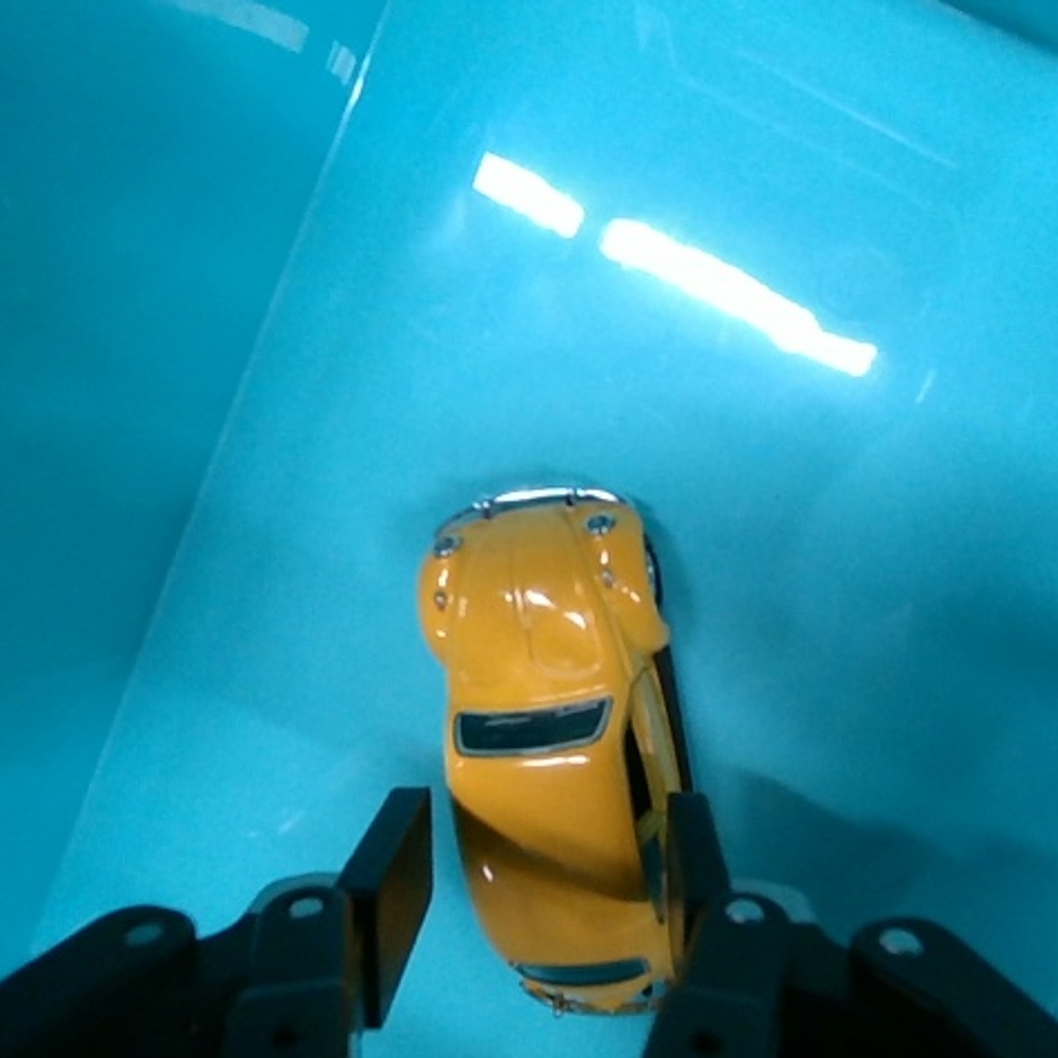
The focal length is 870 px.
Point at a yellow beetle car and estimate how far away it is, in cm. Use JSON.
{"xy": [549, 769], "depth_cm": 15.3}
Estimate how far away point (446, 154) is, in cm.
17.9
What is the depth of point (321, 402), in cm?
19.3
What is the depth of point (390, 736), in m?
0.203
